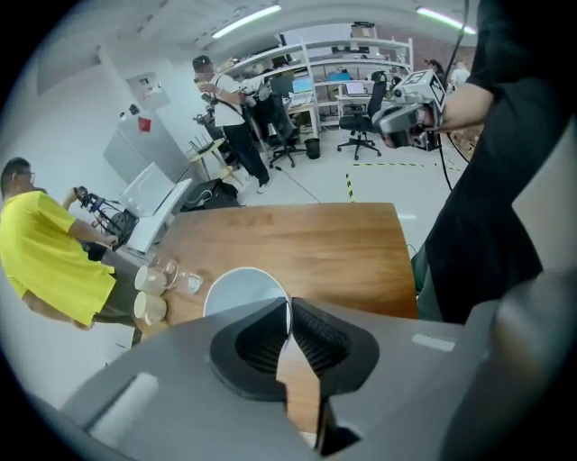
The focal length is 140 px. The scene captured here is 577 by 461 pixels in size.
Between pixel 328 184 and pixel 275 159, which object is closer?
pixel 328 184

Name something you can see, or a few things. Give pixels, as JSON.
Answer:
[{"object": "white cup", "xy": [236, 289]}]

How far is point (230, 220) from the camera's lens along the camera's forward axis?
48.4cm

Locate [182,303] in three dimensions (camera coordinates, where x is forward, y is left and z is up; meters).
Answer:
(0.336, 0.331, -0.240)

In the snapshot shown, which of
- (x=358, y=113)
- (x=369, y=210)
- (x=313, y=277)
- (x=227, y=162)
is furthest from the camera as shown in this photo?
(x=227, y=162)

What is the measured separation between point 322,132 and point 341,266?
2929 millimetres

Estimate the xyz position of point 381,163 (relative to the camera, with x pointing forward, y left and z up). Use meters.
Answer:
(1.491, -1.269, 0.875)

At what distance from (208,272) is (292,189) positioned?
1.409 metres

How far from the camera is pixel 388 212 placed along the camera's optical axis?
0.336 m

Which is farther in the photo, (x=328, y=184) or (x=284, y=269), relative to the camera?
(x=328, y=184)

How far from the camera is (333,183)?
149.4 centimetres

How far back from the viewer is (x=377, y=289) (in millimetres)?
246

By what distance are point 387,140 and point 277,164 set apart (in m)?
2.017

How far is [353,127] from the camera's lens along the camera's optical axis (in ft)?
4.726

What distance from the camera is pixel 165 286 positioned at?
0.366m

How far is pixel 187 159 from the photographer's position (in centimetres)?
130.9

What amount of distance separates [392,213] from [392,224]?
4.0cm

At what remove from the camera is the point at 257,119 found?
142.1cm
